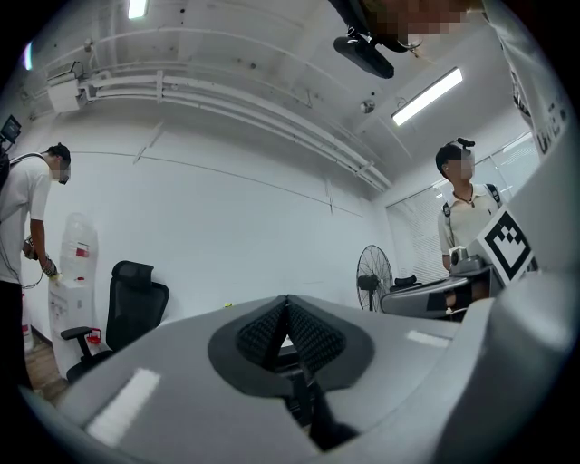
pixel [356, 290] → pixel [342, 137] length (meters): 2.7
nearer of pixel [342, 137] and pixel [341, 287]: pixel [341, 287]
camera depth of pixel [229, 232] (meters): 1.1
